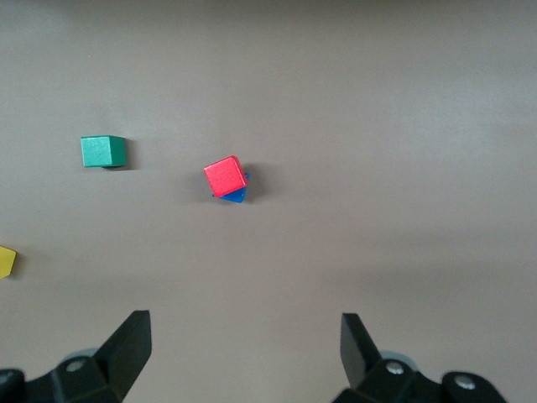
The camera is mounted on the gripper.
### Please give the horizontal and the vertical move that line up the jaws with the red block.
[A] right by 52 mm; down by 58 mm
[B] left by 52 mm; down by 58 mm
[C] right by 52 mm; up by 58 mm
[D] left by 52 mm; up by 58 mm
D

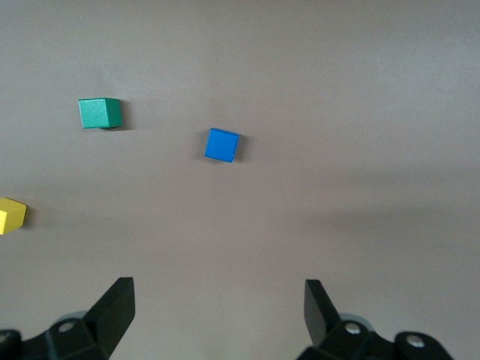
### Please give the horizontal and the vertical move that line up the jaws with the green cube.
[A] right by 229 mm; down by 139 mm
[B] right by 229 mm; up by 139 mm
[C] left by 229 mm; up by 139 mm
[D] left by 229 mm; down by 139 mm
C

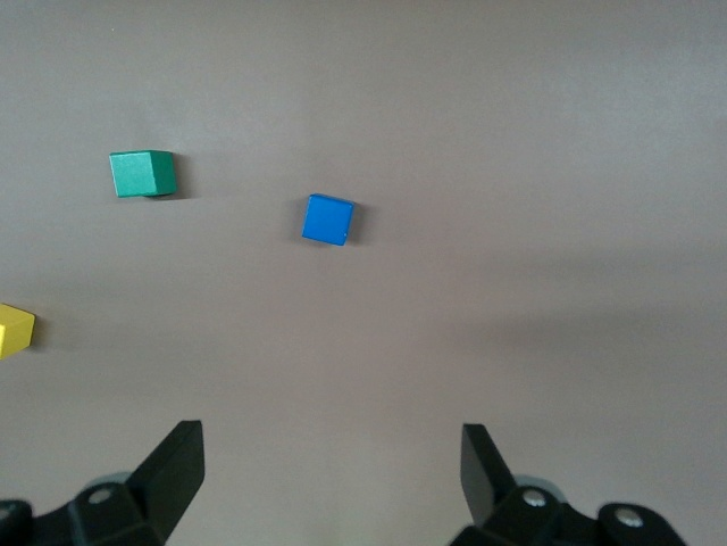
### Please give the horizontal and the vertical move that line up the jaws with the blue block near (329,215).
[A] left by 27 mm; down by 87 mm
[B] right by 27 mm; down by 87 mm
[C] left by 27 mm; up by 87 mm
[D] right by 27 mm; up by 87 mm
C

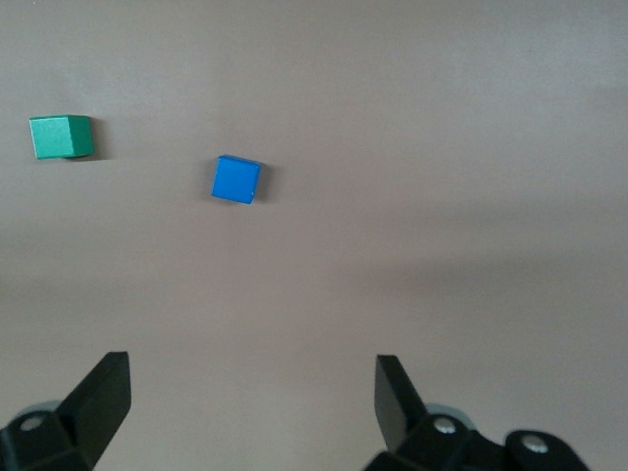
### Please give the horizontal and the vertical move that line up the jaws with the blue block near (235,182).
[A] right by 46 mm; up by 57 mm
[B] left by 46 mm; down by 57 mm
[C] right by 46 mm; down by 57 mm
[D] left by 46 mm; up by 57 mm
D

